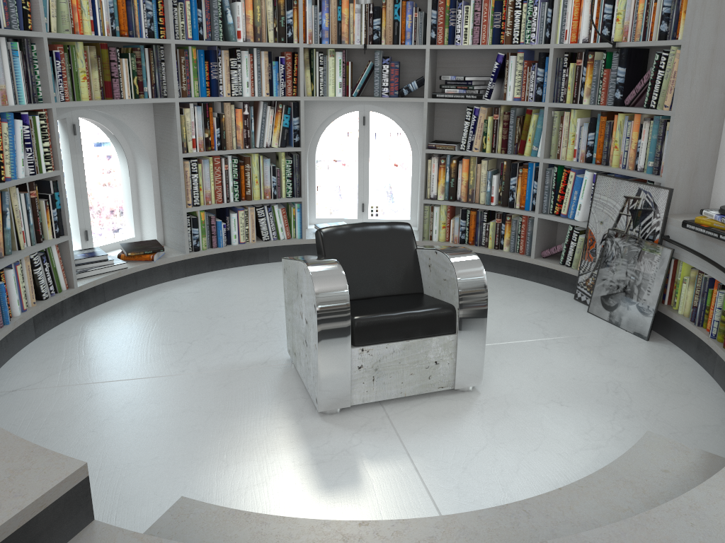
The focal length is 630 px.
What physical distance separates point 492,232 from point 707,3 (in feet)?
6.68

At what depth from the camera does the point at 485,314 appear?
291 cm

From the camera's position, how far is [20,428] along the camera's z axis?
2669 mm

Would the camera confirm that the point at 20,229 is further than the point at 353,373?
Yes

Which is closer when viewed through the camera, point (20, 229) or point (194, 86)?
point (20, 229)

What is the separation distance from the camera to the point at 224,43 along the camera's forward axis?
439 cm

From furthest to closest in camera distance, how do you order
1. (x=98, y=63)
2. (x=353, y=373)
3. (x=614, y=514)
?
1. (x=98, y=63)
2. (x=353, y=373)
3. (x=614, y=514)

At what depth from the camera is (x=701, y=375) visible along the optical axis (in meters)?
3.21

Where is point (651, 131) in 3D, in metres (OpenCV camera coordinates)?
(1.72, -0.72, 3.74)

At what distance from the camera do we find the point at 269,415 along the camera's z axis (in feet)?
9.17

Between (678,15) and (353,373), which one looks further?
(678,15)

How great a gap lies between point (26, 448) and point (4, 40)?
8.10ft

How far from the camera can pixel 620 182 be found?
3.86 metres

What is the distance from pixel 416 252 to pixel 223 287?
172cm

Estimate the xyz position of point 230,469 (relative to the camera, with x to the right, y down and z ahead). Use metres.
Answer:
(-0.51, 0.84, 2.42)

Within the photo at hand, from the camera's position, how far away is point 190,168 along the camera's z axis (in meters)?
4.51

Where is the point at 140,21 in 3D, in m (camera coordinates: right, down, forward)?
(-1.44, -1.50, 4.07)

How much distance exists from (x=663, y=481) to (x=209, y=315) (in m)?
2.69

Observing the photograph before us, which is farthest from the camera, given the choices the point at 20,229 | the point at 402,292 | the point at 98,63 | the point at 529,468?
the point at 98,63

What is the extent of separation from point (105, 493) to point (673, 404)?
248 cm

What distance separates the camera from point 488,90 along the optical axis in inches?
178

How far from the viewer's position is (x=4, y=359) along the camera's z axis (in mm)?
3242

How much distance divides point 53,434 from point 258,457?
2.93 ft
